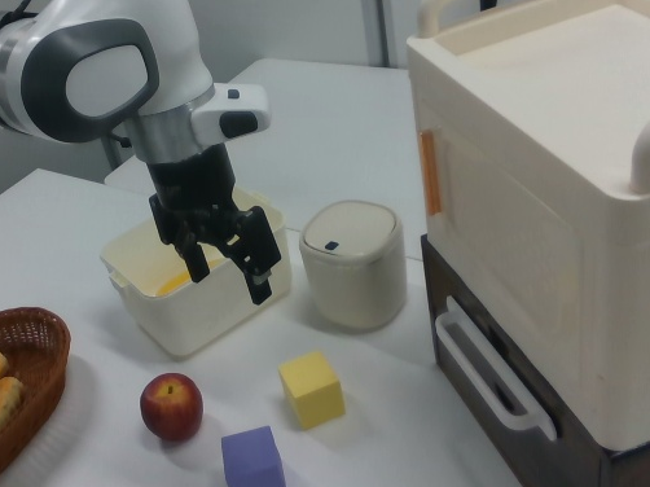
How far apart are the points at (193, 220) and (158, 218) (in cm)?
5.8
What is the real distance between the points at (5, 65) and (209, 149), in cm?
19.8
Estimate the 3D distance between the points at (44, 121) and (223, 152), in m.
0.182
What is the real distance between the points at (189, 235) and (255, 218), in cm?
10.6
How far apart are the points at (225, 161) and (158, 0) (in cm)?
16.3
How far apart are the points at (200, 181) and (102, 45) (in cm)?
16.5
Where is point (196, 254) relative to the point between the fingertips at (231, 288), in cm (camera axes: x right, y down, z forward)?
-3.7, -3.3, 1.8
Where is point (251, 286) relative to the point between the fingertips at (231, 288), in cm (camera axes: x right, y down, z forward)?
2.0, -0.7, -5.1
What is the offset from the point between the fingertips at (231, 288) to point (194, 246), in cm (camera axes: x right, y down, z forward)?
-3.8, -4.1, 1.6
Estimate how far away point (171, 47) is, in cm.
64.3
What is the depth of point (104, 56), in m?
0.590
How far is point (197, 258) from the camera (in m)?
0.821
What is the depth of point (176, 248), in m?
0.809
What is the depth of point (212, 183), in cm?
70.9
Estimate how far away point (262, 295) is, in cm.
75.3
